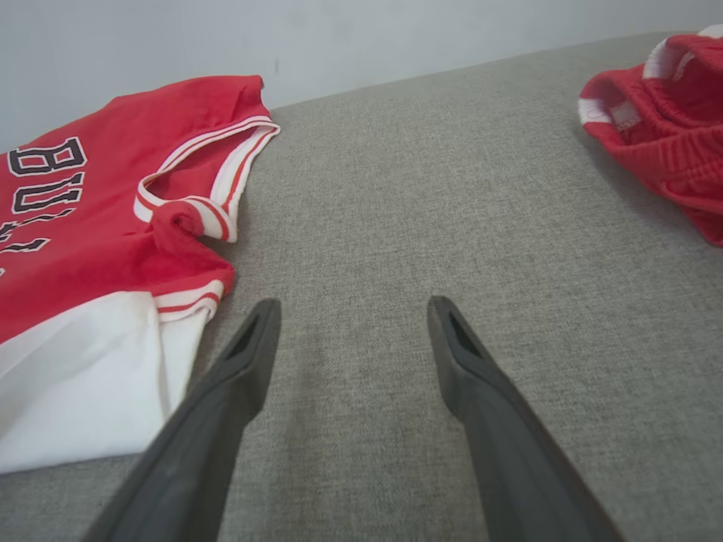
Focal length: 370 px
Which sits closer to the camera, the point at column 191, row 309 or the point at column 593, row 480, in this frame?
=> The point at column 593, row 480 is closer to the camera.
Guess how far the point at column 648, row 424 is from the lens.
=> Roughly 3.9 in from the viewpoint.
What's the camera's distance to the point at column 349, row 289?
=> About 6.1 in.
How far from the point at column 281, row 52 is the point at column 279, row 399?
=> Approximately 18.5 in.
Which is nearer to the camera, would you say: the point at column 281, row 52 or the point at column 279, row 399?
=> The point at column 279, row 399, by the look of it.
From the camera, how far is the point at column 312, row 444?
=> Depth: 4.5 in.
